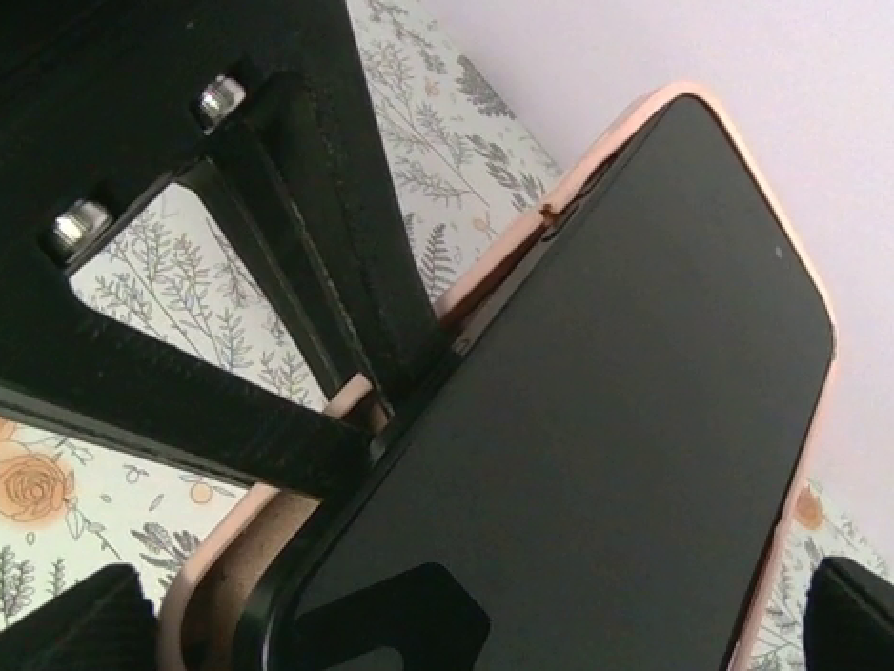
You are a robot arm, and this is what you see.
What translation, sideways and vertical only, points the jaws at the case near [212, 622]?
Answer: 3.2cm to the left, 0.1cm down
Robot, how far forward along the approach axis is the phone near [612, 412] from your fingertips?
Answer: approximately 4.0cm
Need the left-right offset of the phone near [612, 412] wrt the fingertips.
Answer: 1.9cm to the right
